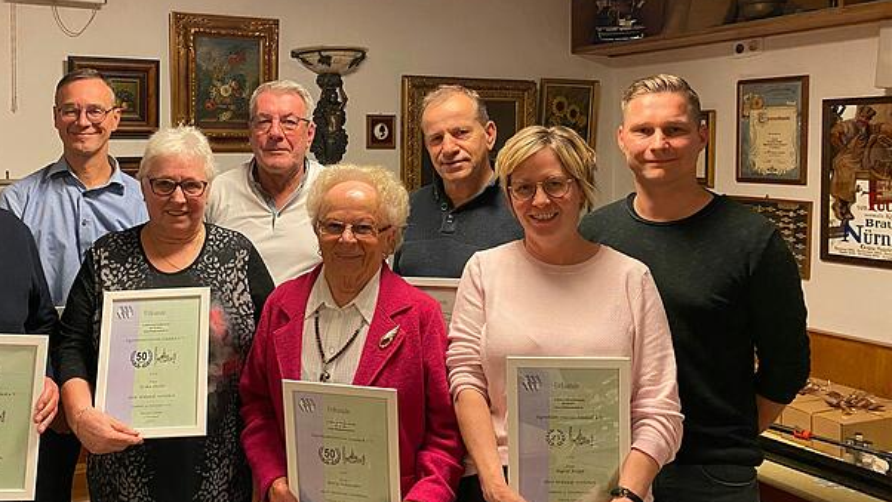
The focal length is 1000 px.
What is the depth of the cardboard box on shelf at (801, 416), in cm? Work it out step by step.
Edge pixels: (817, 397), (792, 429)
Actual span ~ 12.7 cm
Apparent span = sqrt((817 - 792)**2 + (429 - 397)**2) = 41 px
Depth = focal length * actual span / apparent span = 1000 * 12.7 / 41 = 309.8 cm
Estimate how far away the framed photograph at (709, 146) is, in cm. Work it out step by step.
Edge pixels: (709, 109), (705, 187)
Actual span ~ 34.5 cm
Apparent span = sqrt((709 - 705)**2 + (187 - 109)**2) = 78 px
Depth = focal length * actual span / apparent span = 1000 * 34.5 / 78 = 442.3 cm
